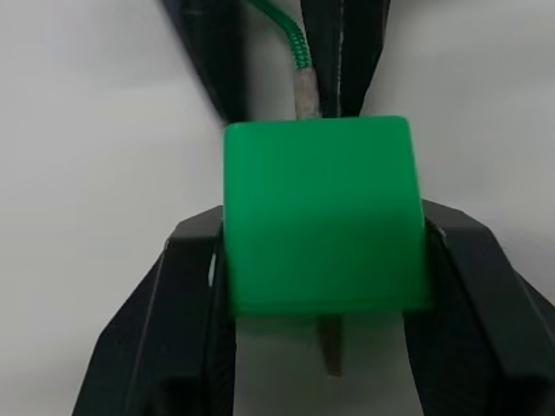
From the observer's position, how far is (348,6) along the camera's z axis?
0.285ft

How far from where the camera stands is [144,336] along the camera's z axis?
6.3 centimetres

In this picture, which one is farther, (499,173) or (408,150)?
(499,173)

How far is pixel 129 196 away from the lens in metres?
0.10

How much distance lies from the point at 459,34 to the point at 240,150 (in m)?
0.06

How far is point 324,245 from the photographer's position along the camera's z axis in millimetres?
74

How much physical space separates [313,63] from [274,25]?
0.02 meters

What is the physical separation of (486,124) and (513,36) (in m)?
0.02

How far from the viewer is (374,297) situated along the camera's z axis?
7.2 centimetres

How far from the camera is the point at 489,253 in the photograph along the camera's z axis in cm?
7.1

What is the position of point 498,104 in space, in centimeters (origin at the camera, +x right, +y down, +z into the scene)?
(4.5, -2.1, 10.7)

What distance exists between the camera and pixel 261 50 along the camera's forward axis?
0.11m

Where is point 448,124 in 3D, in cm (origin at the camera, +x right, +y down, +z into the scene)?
(3.4, -1.7, 10.6)

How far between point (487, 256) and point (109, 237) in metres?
0.07

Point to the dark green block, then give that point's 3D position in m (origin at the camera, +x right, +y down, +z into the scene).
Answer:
(325, 214), at (0.007, 0.001, 0.076)

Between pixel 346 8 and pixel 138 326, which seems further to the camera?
pixel 346 8

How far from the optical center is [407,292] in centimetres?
7.3

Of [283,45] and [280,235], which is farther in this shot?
[283,45]
